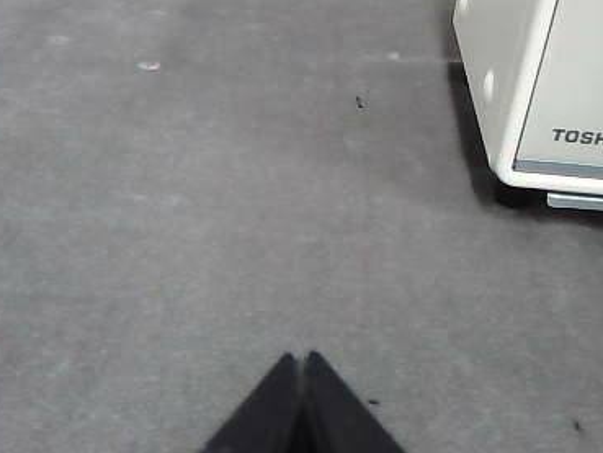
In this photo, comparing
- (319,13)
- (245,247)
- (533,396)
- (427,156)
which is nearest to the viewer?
(533,396)

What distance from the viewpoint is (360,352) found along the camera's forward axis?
0.30m

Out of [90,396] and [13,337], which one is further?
[13,337]

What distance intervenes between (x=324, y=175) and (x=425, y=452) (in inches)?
7.10

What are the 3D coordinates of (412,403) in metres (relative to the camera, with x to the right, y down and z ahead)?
(0.041, 0.066, 0.279)

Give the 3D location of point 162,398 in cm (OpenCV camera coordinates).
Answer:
(-5.1, 6.2, 27.4)

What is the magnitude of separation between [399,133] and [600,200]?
13.3 cm

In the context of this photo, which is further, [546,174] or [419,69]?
[419,69]

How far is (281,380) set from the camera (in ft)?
0.36

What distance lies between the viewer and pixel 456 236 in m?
0.36

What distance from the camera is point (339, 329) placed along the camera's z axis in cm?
30.8

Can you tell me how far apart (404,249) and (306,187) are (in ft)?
0.23

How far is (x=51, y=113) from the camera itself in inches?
17.49

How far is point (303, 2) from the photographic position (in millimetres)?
631

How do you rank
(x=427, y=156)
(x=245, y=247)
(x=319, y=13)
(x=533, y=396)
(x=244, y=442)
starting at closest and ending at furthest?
(x=244, y=442) → (x=533, y=396) → (x=245, y=247) → (x=427, y=156) → (x=319, y=13)

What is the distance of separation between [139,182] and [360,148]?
0.424 ft

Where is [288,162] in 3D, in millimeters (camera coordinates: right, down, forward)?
(-7, -36, 414)

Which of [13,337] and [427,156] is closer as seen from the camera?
[13,337]

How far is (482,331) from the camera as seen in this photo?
312 millimetres

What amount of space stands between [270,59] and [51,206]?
220 millimetres

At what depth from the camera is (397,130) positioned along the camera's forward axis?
0.45 metres

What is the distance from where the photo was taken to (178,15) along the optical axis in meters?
0.59

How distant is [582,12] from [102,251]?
0.23m
